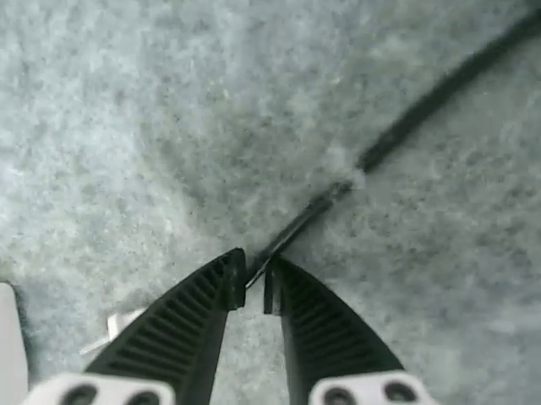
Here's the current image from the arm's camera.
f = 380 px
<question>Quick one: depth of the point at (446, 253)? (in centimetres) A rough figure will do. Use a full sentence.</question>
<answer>Looking through the camera, the point at (446, 253) is about 11 centimeters away.</answer>
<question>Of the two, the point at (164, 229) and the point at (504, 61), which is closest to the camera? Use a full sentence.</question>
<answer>Of the point at (164, 229) and the point at (504, 61), the lower depth value goes to the point at (504, 61).</answer>
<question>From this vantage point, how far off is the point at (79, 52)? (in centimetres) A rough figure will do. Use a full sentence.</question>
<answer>The range from the camera to the point at (79, 52) is 12 centimeters.</answer>
